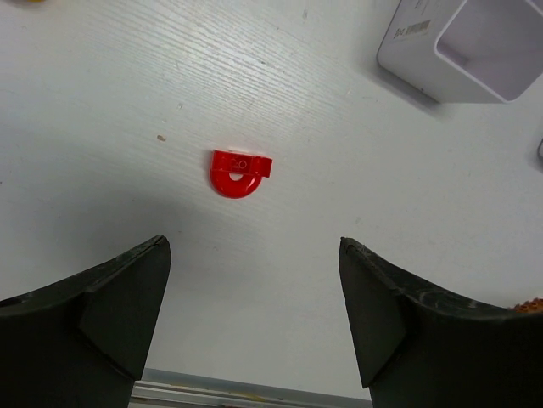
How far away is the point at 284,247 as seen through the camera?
1.046 ft

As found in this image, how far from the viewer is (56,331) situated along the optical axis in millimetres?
70

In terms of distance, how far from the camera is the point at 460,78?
25.3cm

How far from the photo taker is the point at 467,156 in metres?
0.35

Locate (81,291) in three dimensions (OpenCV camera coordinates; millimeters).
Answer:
(-46, 21, 83)

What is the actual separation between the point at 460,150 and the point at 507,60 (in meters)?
0.09

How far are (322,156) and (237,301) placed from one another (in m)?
0.16

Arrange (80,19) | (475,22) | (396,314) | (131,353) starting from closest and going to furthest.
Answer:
1. (396,314)
2. (131,353)
3. (80,19)
4. (475,22)

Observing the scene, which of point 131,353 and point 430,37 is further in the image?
point 430,37

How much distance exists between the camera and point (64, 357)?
0.07m

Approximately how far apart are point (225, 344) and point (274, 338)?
51mm

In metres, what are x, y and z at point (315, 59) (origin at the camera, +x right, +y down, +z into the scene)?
(0.042, -0.124, 0.279)

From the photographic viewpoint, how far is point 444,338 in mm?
60

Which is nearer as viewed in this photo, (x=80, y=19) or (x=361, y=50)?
(x=80, y=19)

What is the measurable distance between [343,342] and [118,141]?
308 mm

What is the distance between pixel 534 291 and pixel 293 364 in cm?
34.2

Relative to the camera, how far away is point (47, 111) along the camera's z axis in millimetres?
237

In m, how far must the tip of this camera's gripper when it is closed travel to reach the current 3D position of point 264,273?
0.18

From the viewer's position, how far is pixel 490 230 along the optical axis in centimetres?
38.7

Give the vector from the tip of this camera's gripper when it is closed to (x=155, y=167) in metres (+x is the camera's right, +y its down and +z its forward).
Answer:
(-0.083, -0.049, 0.118)

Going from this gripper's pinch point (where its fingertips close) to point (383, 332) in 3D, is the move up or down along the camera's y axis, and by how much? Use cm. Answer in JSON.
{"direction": "down", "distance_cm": 1.8}

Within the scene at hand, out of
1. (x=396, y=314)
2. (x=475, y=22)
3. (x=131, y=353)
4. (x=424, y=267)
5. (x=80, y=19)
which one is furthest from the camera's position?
(x=424, y=267)

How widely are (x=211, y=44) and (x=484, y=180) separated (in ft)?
1.04

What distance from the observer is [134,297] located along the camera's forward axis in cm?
11.0

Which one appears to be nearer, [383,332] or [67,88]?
[383,332]

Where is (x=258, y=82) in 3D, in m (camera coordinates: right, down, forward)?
(-0.006, -0.101, 0.271)

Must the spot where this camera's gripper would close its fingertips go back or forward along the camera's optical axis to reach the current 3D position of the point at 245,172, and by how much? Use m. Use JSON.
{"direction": "forward", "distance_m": 0.120}
